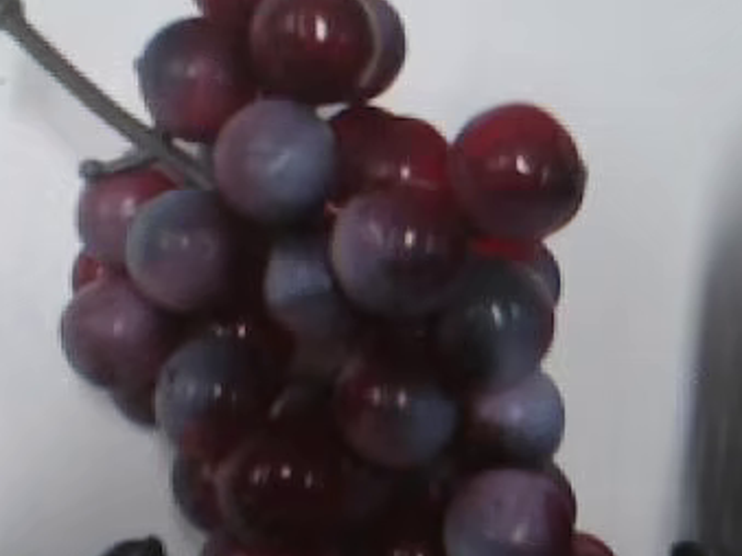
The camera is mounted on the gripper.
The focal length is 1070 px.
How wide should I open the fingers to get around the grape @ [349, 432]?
Measured across, the grape @ [349, 432] comes to 1.7 centimeters.
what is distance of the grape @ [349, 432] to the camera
The distance between the camera and the grape @ [349, 432] comes out to 15.2 centimeters.
